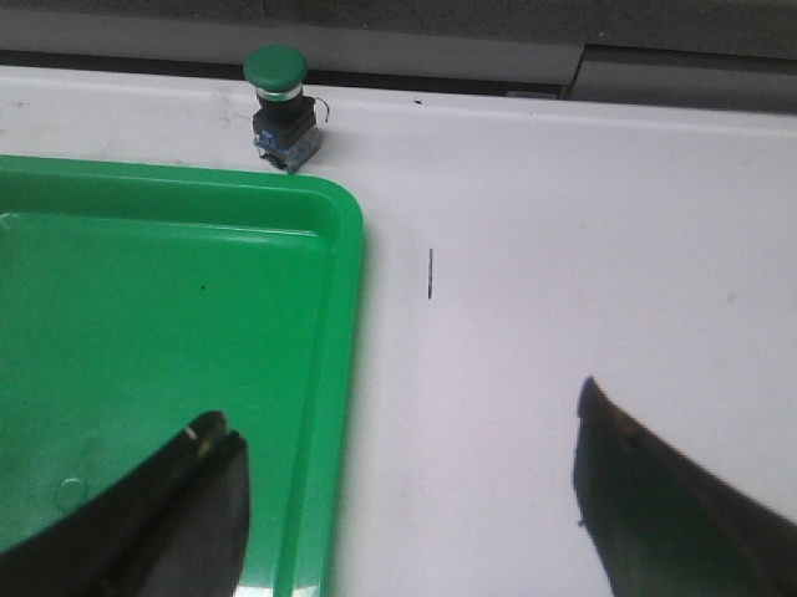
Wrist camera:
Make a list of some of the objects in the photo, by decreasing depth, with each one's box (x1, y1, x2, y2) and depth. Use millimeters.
- green push button: [244, 45, 308, 93]; 367 mm
- green plastic tray: [0, 157, 362, 596]; 360 mm

